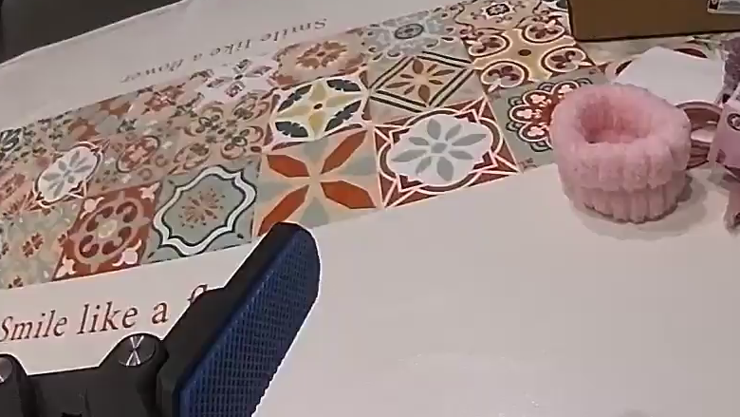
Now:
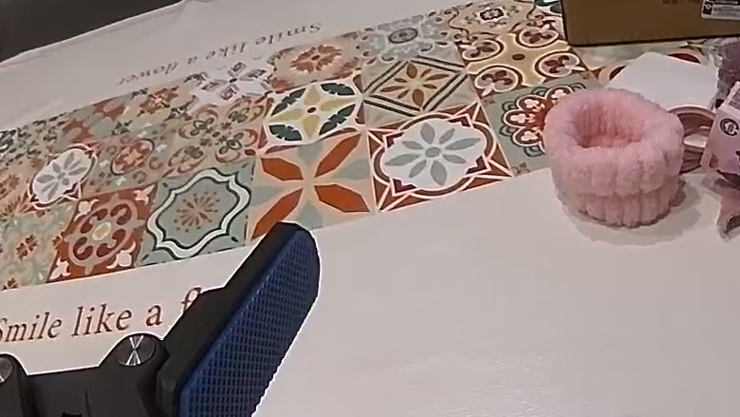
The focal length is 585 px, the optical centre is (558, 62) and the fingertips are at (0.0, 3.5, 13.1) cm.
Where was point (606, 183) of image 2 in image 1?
[613, 178]
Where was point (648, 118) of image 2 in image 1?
[655, 113]
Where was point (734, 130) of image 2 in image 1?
out of view
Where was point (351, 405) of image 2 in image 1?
[355, 399]
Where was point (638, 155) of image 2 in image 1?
[645, 150]
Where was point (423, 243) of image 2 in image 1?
[429, 240]
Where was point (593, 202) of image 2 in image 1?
[600, 197]
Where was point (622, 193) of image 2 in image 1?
[629, 188]
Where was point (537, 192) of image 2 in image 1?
[543, 187]
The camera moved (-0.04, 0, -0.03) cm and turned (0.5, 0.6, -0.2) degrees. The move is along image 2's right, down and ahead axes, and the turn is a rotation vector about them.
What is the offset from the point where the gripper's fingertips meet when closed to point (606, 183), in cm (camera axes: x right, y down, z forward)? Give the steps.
Match in image 1: (613, 178)
Lens distortion: small
Without the rotation = (613, 178) rotated by (-0.5, -0.6, 0.2) degrees = (607, 183)
Parallax in x = 607 - 606 = 1 px, too small to triangulate
Estimated depth ≈ 29.1 cm
Right of the camera = (x - centre x) × depth / focal length = (606 - 558) × 29.1 / 585 = 2.4 cm
Down from the camera = (y - centre y) × depth / focal length = (183 - 62) × 29.1 / 585 = 6.0 cm
From the fingertips = (right, down, depth) - fingertips = (2.4, 6.0, 29.1) - (0.0, 3.5, 13.1) = (2.4, 2.5, 16.0) cm
Would the fingertips close on that exact spot? no
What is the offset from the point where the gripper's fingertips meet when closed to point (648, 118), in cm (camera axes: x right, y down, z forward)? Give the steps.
Match in image 1: (655, 113)
Lens distortion: small
Without the rotation = (655, 113) rotated by (-0.5, -0.6, 0.2) degrees = (649, 118)
Parallax in x = 649 - 648 = 1 px, too small to triangulate
Estimated depth ≈ 31.6 cm
Right of the camera = (x - centre x) × depth / focal length = (648 - 558) × 31.6 / 585 = 4.9 cm
Down from the camera = (y - centre y) × depth / focal length = (118 - 62) × 31.6 / 585 = 3.0 cm
From the fingertips = (right, down, depth) - fingertips = (4.9, 3.0, 31.6) - (0.0, 3.5, 13.1) = (4.9, -0.5, 18.5) cm
Would the fingertips close on that exact spot? no
